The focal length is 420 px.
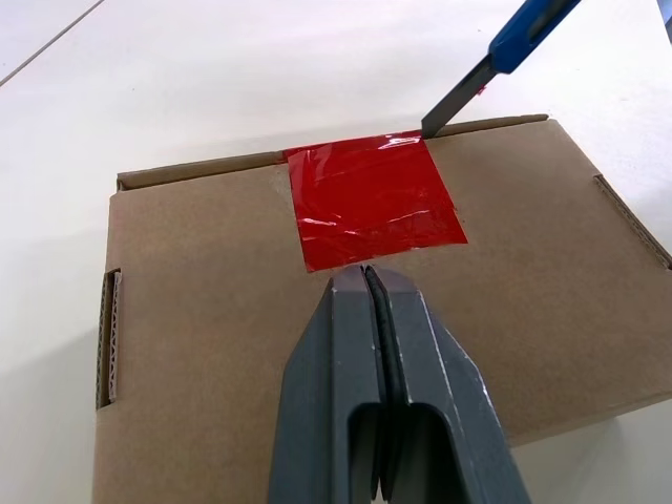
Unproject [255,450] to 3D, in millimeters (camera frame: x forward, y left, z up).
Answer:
(82, 16, -40)

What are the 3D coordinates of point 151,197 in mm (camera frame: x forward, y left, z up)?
(121, 54, 16)

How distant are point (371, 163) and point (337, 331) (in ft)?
0.27

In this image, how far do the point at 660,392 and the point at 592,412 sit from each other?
0.02 metres

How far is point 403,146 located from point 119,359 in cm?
10.6

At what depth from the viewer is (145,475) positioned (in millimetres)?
80

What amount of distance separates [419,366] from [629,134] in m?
0.25

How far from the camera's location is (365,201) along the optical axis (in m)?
0.13

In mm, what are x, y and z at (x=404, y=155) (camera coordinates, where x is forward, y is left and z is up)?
(138, -23, 33)

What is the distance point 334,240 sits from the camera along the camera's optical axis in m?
0.12

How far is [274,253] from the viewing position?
0.11 m

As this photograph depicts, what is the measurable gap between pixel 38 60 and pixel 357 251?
282mm

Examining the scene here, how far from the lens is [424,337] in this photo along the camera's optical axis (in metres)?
0.07

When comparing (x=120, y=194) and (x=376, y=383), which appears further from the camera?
(x=120, y=194)

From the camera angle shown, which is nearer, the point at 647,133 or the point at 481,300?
the point at 481,300

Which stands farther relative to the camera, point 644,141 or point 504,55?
point 644,141

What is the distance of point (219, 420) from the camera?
0.09 m

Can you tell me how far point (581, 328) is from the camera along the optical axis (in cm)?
10.3

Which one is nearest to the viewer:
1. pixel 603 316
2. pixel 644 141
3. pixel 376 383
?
pixel 376 383

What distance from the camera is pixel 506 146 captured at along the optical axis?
142 mm

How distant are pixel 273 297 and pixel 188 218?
3.7 cm

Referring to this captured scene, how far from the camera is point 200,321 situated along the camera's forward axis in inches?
3.96

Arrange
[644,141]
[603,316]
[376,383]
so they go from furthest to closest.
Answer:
[644,141] → [603,316] → [376,383]
